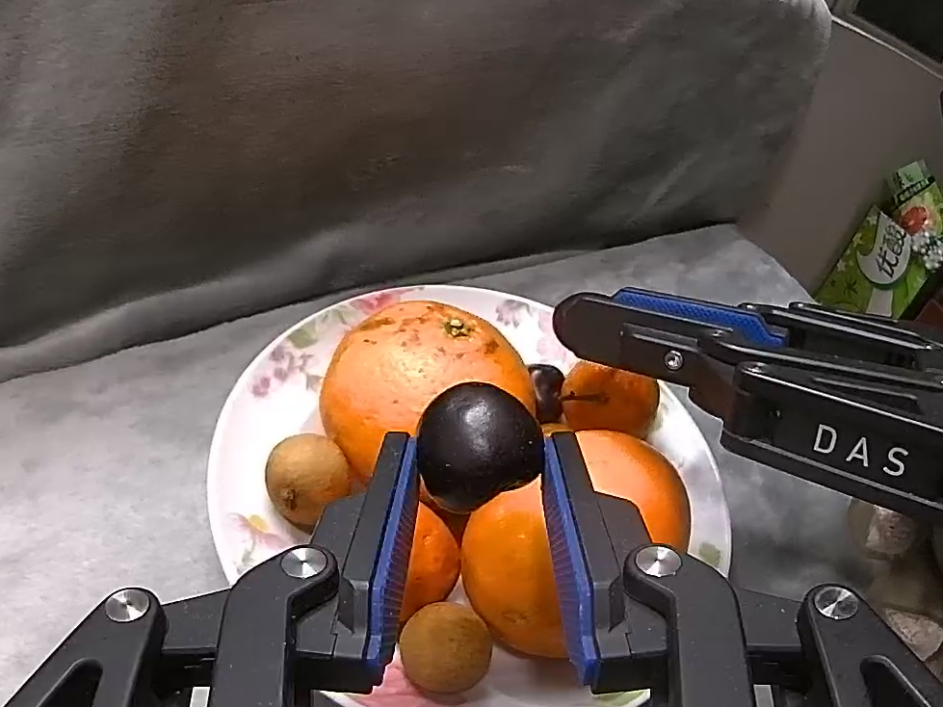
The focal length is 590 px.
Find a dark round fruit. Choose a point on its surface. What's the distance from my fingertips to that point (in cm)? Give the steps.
Where the fingertips would meet: at (480, 451), depth ≈ 13.1 cm
Dark round fruit: at (479, 441), depth ≈ 11.3 cm
Ahead = object depth - fingertip depth = 11.3 - 13.1 = -1.8 cm
Right of the fingertips ≈ 0.0 cm
Down from the fingertips ≈ -0.6 cm
Total distance = √(ahead² + right² + down²) = √((-1.8)² + 0.0² + (-0.6)²) = 1.9 cm
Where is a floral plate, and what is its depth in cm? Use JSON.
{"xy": [527, 702], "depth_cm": 13.7}
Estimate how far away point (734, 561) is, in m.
0.208
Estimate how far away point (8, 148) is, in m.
0.154
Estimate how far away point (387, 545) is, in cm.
8.7
